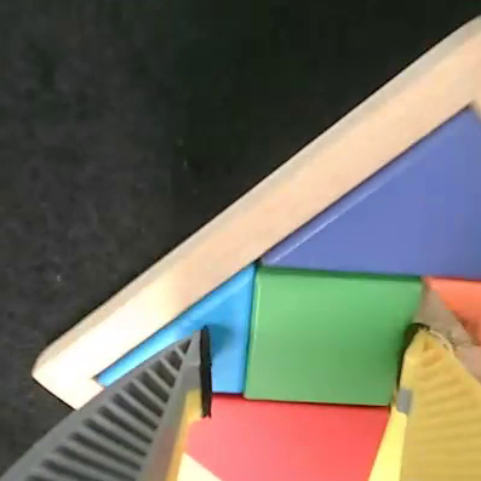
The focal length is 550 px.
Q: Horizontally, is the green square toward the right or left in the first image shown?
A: right
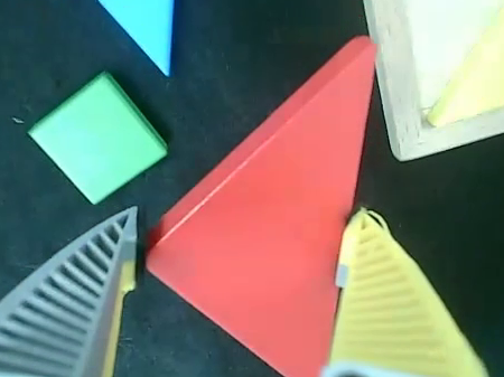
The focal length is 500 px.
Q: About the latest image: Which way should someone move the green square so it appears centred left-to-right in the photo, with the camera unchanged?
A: right
